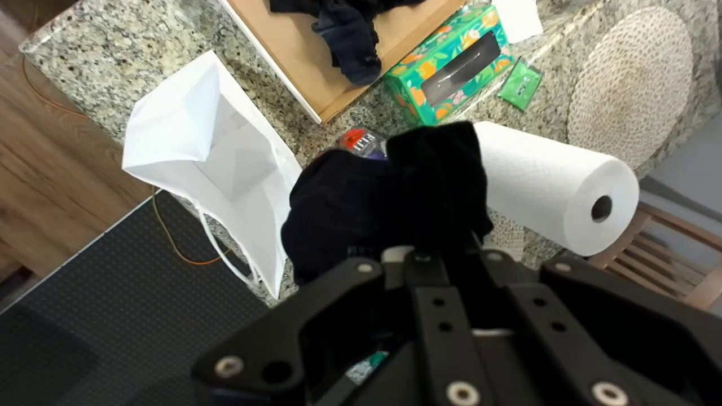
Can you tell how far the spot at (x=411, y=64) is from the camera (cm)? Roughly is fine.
74 centimeters.

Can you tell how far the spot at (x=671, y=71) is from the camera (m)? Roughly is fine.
0.95 meters.

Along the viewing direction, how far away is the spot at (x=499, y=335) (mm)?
96 millimeters.

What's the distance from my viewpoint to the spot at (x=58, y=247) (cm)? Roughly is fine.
148 centimeters.

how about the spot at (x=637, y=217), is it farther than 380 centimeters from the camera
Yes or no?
No.

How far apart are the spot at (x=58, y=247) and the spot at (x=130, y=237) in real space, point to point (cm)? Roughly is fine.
23 centimeters.

